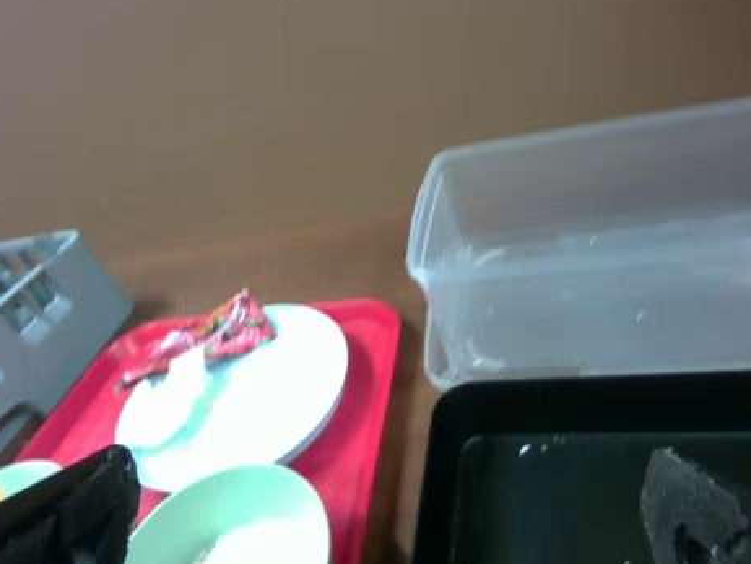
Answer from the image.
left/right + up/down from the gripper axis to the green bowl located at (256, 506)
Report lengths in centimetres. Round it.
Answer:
left: 8 centimetres, down: 17 centimetres
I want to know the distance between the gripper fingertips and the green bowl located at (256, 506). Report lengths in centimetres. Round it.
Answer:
24 centimetres
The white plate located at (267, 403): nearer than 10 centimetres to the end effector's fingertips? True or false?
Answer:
false
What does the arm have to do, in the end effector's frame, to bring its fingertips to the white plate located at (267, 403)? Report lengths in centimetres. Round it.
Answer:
left: 10 centimetres, down: 18 centimetres, forward: 25 centimetres
